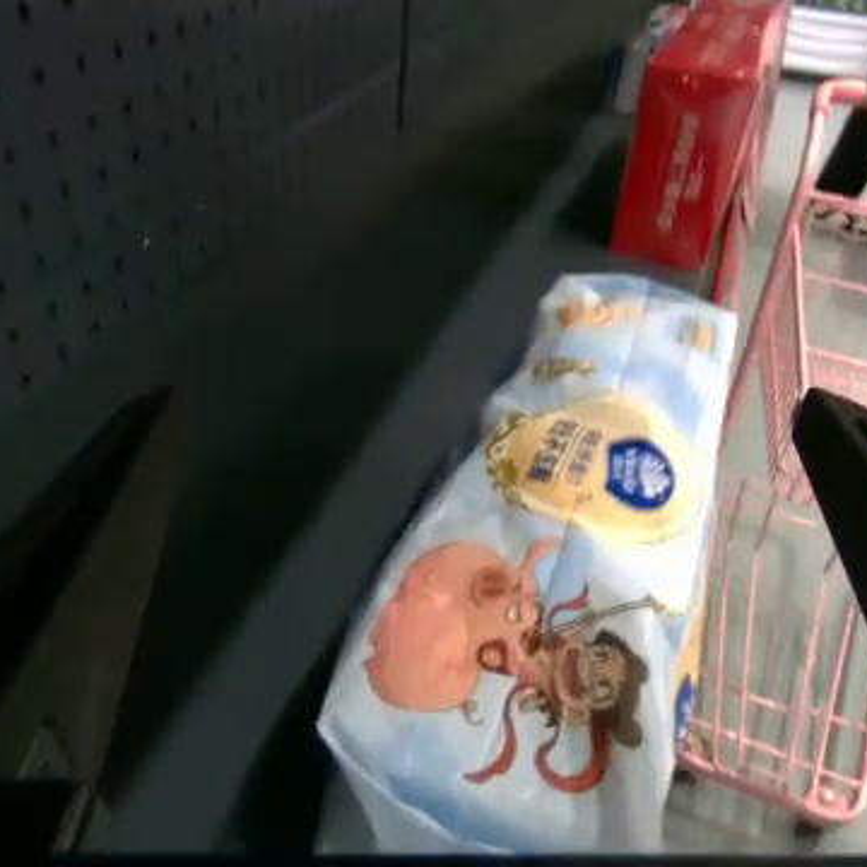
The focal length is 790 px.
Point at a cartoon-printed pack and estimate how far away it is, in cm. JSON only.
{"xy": [499, 723], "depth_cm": 16.5}
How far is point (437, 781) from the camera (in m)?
0.158
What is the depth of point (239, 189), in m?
0.514
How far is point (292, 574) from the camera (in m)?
0.324
